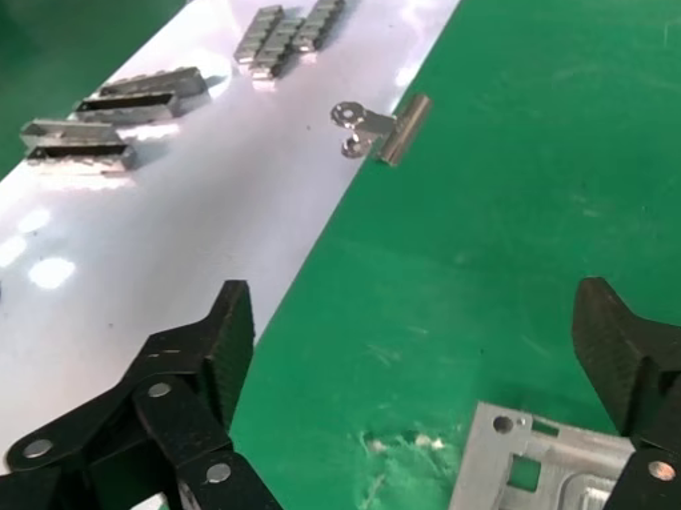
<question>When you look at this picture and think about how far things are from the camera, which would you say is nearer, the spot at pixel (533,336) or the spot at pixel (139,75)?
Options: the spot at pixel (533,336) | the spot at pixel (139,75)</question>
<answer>the spot at pixel (533,336)</answer>
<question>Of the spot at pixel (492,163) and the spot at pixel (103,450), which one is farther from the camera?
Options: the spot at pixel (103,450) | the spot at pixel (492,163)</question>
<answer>the spot at pixel (492,163)</answer>
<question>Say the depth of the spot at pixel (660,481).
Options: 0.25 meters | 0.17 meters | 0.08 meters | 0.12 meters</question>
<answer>0.08 meters</answer>
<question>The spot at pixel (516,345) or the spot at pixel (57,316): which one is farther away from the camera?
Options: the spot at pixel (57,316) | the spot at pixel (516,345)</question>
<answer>the spot at pixel (57,316)</answer>
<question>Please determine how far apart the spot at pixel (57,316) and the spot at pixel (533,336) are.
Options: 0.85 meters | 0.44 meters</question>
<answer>0.44 meters</answer>
